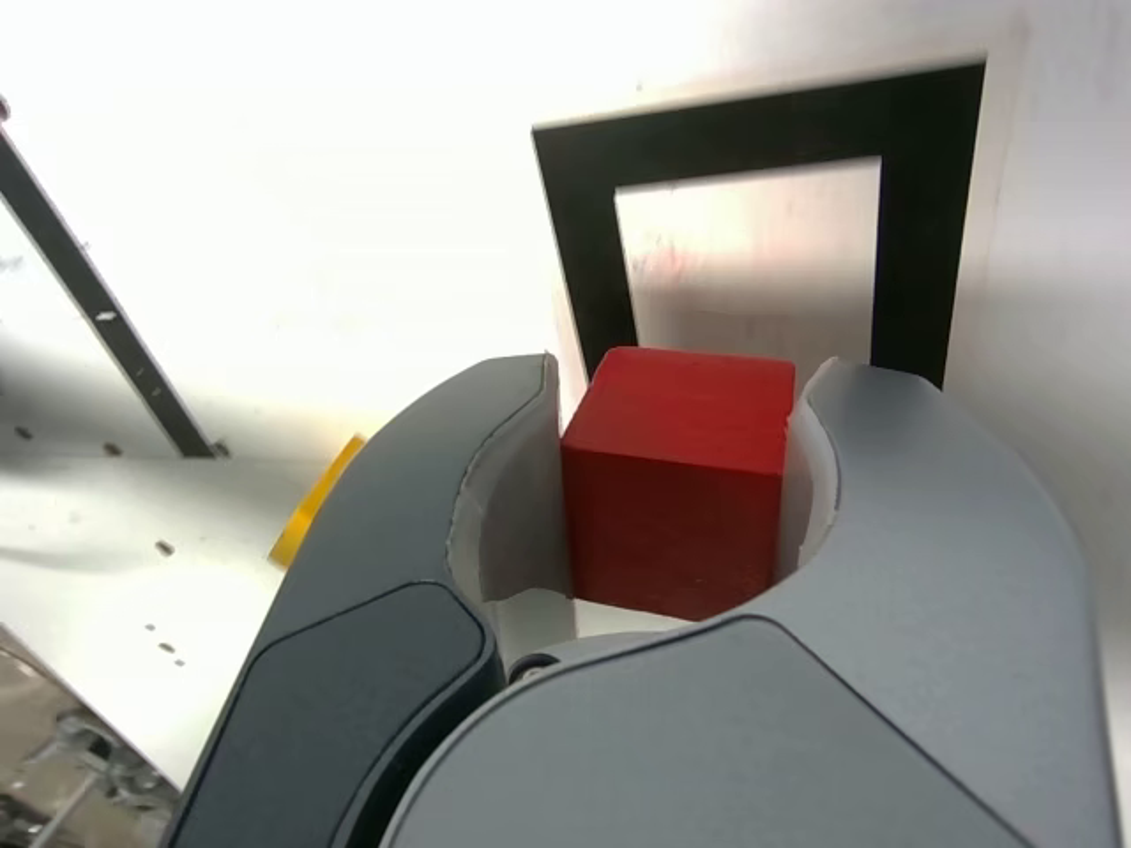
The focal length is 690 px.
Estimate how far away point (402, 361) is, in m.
0.23
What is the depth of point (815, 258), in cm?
16.9
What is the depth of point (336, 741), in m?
0.06
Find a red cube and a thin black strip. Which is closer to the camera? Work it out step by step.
Red cube: at (674, 442), depth: about 11.8 cm
Thin black strip: at (29, 204), depth: about 22.8 cm
Depths: 11.8 < 22.8
Answer: red cube
